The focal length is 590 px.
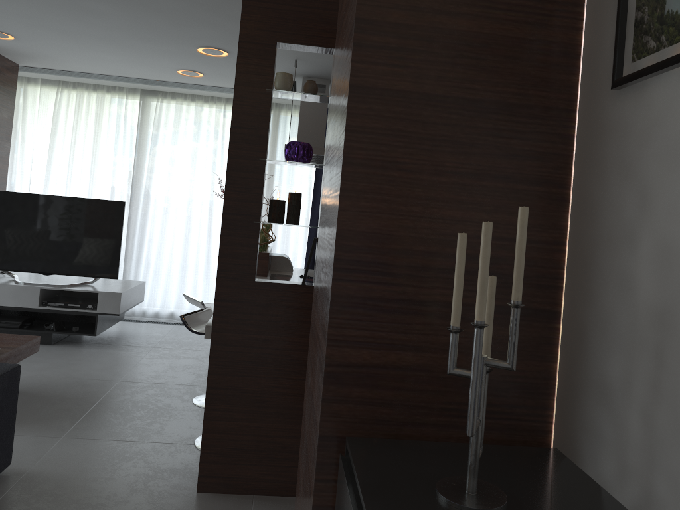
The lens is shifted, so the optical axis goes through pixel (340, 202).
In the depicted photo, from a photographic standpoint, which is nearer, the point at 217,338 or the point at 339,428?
the point at 339,428

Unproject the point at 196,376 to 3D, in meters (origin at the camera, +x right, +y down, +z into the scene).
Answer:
(-1.10, 1.34, 4.50)

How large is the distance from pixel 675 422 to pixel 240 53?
237 centimetres

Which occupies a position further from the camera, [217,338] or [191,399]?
[191,399]

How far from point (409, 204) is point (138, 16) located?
11.5ft

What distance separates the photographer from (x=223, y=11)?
3.74 m

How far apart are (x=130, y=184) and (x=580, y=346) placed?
6.25m

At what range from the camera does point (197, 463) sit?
2982 millimetres

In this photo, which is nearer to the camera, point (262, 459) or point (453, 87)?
point (453, 87)

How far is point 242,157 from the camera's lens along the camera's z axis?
272 centimetres

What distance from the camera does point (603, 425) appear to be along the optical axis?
927 mm

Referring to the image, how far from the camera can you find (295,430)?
2.72 metres

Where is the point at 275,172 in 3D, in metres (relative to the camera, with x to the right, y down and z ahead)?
(-0.74, -0.35, 6.76)

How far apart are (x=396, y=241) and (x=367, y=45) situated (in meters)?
0.36

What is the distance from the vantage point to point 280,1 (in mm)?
2753

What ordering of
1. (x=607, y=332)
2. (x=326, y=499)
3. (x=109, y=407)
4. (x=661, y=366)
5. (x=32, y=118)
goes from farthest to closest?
1. (x=32, y=118)
2. (x=109, y=407)
3. (x=326, y=499)
4. (x=607, y=332)
5. (x=661, y=366)

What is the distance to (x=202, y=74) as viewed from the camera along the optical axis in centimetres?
552

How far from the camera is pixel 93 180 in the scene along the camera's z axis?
21.5 feet

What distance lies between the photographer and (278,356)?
2.72 m

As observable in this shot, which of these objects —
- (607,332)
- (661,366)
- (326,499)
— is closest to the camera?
(661,366)

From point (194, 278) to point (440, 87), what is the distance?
5923mm

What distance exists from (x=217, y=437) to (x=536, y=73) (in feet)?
7.42

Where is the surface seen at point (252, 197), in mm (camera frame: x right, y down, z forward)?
(-405, -24, 2722)
